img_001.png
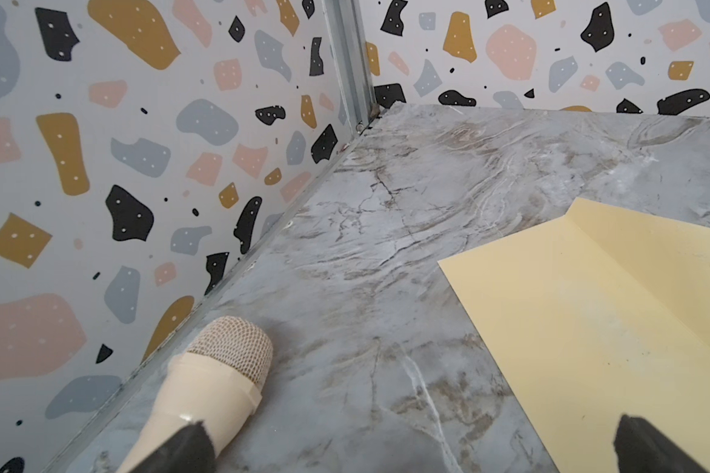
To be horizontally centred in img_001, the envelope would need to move left.
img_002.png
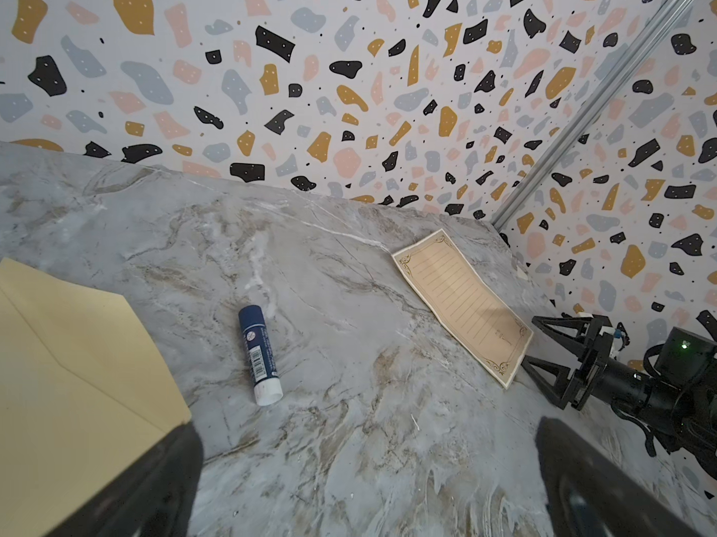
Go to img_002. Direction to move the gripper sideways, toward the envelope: left.
